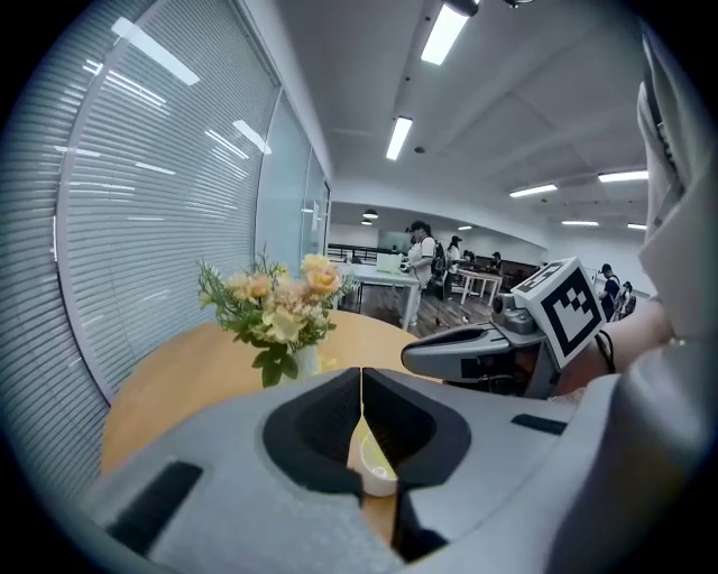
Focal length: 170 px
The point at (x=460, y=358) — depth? about 12 cm
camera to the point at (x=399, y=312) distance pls about 293 cm
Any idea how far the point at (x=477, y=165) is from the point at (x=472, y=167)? about 15 cm
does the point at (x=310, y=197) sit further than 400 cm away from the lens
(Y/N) N
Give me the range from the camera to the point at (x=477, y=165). about 310 cm
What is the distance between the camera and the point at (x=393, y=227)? about 488 cm
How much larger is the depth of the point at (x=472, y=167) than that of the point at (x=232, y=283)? about 305 cm
